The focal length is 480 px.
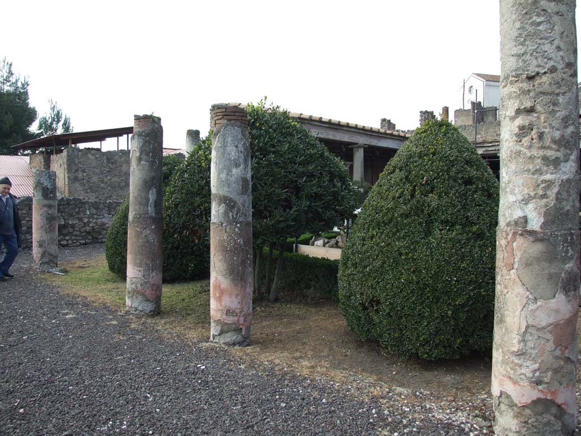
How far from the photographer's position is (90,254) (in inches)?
532

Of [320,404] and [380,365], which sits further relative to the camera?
[380,365]

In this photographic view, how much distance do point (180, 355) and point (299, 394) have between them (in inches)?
60.1

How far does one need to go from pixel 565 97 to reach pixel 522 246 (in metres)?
0.98

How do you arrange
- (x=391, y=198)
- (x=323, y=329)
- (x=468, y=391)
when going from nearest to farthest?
(x=468, y=391) < (x=391, y=198) < (x=323, y=329)

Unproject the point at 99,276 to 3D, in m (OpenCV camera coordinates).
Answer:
(-3.93, 1.21, 9.85)

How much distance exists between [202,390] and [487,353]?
2.76 m

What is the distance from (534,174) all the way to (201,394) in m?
2.97

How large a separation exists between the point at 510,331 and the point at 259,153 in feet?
14.1

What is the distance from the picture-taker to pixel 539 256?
299cm

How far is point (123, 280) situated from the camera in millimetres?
9406

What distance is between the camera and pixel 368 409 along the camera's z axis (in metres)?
3.61

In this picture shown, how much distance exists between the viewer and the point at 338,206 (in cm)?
686

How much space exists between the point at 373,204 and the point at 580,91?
30.5ft

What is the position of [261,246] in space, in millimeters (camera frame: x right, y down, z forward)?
(-421, 412, 6902)

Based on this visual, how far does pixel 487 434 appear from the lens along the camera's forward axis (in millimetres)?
3268

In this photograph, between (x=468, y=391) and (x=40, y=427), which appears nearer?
(x=40, y=427)

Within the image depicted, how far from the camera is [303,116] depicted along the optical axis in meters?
10.3

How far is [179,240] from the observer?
9.03 m

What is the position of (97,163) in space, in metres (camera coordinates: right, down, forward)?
(-8.09, -2.27, 20.08)

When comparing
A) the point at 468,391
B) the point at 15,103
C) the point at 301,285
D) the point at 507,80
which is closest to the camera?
the point at 507,80

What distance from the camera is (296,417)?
11.5 feet
